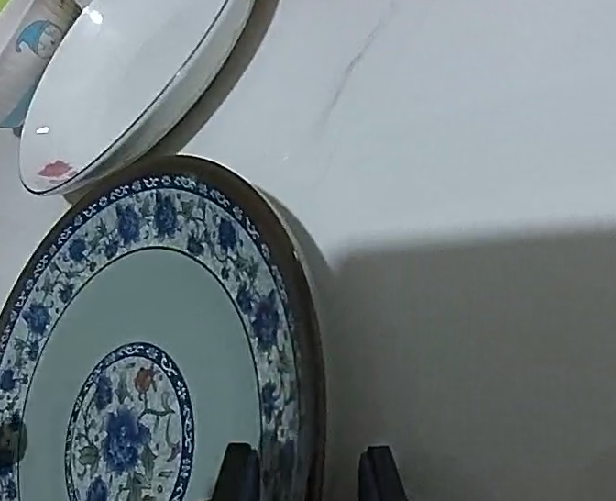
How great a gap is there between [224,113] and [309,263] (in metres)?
0.089

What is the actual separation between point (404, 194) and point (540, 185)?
3.8 cm

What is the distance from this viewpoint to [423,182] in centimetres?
14.9

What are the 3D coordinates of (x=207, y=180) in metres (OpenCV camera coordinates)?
(-0.030, -0.022, 0.169)

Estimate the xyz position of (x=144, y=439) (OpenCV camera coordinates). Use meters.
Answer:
(-0.053, 0.060, 0.168)

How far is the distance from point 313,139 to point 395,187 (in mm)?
40

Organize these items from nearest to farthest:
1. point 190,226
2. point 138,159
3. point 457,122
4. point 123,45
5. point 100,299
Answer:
point 457,122 → point 190,226 → point 100,299 → point 138,159 → point 123,45

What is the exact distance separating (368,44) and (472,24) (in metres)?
0.038

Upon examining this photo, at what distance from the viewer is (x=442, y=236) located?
0.139 metres

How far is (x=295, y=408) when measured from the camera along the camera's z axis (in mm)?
122

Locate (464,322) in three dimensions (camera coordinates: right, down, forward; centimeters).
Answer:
(3.6, 1.6, 12.7)

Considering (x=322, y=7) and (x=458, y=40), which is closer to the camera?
(x=458, y=40)

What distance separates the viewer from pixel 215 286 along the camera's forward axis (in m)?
0.167

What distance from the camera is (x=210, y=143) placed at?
21.6 centimetres

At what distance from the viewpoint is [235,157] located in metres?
0.202

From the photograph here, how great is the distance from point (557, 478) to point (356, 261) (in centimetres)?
7.7

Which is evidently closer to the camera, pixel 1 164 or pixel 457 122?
pixel 457 122

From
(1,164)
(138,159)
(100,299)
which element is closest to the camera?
(100,299)

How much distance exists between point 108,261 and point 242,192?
0.269ft

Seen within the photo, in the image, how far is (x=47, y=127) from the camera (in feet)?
0.941

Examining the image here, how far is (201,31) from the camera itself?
261mm

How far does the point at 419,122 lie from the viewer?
158 millimetres
